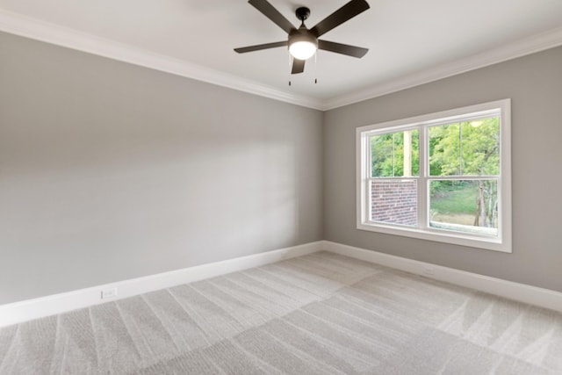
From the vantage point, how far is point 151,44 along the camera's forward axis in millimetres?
2961

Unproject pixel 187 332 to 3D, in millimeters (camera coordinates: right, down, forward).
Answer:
(-827, 1282, 2348)

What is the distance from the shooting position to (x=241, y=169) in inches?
159

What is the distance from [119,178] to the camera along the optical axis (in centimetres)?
302

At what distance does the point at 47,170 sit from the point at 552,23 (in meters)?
5.14

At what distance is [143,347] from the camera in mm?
2139

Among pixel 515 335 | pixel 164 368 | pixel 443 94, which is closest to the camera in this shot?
pixel 164 368

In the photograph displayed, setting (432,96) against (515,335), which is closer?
(515,335)

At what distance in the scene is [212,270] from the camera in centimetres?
370

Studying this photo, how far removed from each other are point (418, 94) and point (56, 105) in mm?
4419

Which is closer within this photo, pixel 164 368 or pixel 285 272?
pixel 164 368

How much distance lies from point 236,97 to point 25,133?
2446mm

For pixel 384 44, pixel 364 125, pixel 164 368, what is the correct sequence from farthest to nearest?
pixel 364 125 > pixel 384 44 > pixel 164 368

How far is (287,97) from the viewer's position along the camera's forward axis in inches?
180

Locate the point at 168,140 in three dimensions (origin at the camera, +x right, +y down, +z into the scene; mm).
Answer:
(-1429, -589, 3359)

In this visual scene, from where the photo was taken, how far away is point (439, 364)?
6.37 feet

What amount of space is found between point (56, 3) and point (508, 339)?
481 cm

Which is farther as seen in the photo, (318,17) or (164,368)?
(318,17)

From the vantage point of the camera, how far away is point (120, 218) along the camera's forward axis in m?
3.02

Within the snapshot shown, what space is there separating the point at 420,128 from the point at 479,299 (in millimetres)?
2318

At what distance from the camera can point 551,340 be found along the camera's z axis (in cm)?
222

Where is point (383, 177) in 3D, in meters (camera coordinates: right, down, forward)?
(1.69, -0.16, 4.39)

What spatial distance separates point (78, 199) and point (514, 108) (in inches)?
192
